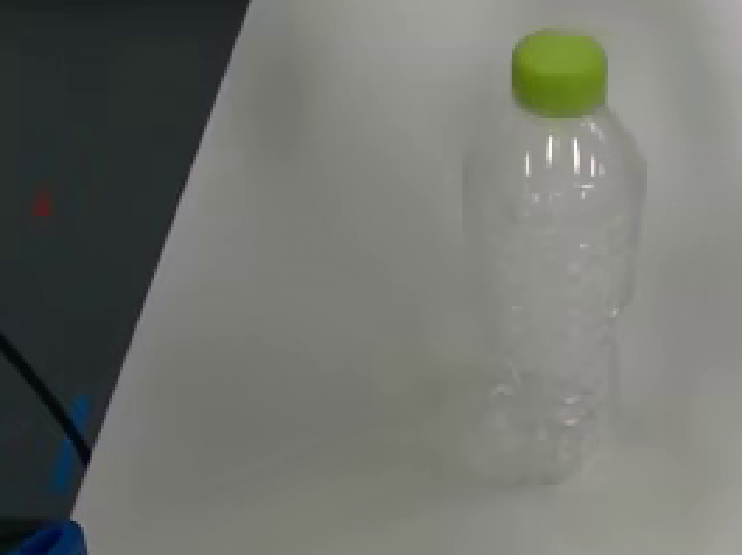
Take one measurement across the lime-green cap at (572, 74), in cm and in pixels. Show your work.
Actual size ~ 2.8 cm
Endpoints: (513, 74), (606, 74)
Size in the image = 606 - 513 = 93 px
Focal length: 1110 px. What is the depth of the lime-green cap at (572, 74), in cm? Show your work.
Depth = focal length * actual size / size in the image = 1110 * 2.8 / 93 = 33.4 cm
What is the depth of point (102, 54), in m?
1.76
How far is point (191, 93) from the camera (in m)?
1.71
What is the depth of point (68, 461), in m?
1.26
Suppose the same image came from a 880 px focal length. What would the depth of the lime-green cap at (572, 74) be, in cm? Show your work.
Depth = focal length * actual size / size in the image = 880 * 2.8 / 93 = 26.5 cm
